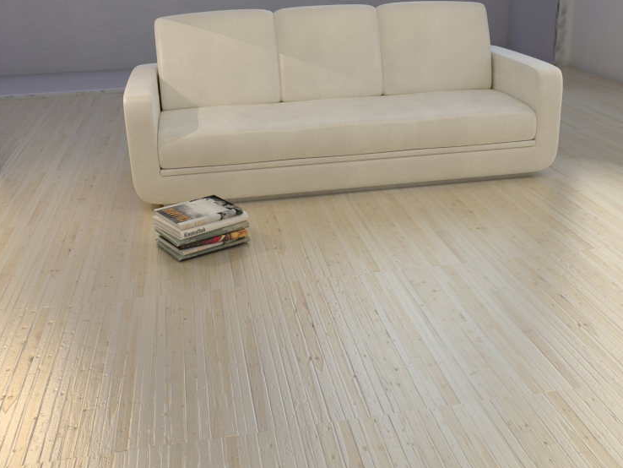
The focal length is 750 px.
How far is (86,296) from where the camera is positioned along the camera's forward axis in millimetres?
2798

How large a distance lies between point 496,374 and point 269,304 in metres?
0.86

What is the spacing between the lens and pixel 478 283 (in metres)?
2.77

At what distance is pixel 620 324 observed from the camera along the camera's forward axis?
2.44 m

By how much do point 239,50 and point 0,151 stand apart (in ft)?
5.97

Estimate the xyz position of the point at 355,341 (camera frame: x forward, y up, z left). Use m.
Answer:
(2.41, -0.35, -0.14)

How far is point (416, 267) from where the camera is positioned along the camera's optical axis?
2919mm

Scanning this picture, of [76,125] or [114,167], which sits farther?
[76,125]

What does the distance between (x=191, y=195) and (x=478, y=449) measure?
213 centimetres

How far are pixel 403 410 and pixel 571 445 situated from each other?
0.44 m

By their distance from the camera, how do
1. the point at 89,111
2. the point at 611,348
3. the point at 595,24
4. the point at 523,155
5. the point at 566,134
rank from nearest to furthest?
1. the point at 611,348
2. the point at 523,155
3. the point at 566,134
4. the point at 89,111
5. the point at 595,24

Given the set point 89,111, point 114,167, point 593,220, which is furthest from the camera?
point 89,111

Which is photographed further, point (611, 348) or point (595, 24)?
point (595, 24)

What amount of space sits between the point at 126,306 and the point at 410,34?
232 centimetres

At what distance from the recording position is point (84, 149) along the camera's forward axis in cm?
475

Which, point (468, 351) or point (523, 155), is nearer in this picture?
point (468, 351)

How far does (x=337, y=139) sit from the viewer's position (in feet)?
11.9

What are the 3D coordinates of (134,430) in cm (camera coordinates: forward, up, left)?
(203, -52, 47)

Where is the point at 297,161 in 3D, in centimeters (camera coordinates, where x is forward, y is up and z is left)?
(365, 35, 7)

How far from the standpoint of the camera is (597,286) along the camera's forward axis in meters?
2.70

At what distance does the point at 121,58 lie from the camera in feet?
24.4

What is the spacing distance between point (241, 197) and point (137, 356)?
1.42 m

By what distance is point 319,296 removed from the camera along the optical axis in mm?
2721
